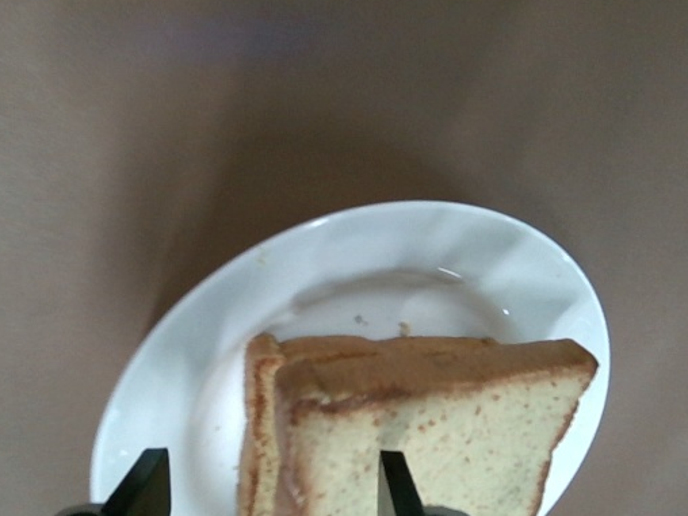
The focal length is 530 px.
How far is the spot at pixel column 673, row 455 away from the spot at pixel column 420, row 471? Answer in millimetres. 252 mm
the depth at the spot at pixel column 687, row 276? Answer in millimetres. 279 mm
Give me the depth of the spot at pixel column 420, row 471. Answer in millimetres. 171 mm
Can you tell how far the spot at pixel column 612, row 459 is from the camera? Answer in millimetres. 317 mm
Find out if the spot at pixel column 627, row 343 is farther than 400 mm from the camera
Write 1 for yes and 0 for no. 0
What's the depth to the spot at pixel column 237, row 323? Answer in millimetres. 182 mm
